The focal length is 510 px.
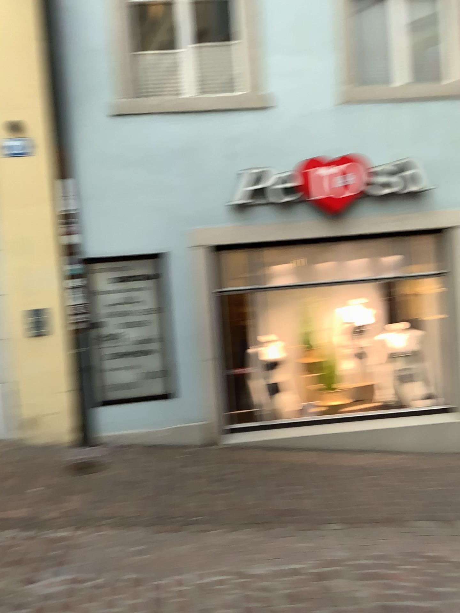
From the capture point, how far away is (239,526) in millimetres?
3176

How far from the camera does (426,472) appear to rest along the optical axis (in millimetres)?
4223

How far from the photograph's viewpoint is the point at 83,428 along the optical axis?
4566mm

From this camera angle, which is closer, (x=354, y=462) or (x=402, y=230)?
(x=354, y=462)

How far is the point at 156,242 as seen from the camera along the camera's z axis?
4.64m

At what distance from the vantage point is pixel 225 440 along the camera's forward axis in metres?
4.70

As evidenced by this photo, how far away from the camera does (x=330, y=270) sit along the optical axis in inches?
191

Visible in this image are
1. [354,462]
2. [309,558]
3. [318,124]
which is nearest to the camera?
[309,558]

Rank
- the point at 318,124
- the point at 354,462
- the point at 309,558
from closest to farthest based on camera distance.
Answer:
1. the point at 309,558
2. the point at 354,462
3. the point at 318,124

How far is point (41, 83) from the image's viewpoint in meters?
4.40

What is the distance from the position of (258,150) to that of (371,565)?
3.40m

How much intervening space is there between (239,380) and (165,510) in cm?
162

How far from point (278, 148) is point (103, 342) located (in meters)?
2.37

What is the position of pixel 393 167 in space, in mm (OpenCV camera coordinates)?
(1471, -1186, 4582)

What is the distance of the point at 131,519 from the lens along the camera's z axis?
3.20 meters

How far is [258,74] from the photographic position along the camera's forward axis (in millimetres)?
4645

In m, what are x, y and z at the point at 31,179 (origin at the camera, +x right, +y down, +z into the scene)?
(-1.71, -1.04, 4.41)

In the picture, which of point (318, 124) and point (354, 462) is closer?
point (354, 462)

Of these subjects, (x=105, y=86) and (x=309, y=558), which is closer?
(x=309, y=558)

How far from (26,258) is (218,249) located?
1689 mm

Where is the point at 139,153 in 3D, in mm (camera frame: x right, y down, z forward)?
(-811, -1321, 4602)

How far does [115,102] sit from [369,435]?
3853 millimetres

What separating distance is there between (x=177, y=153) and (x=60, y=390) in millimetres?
2366
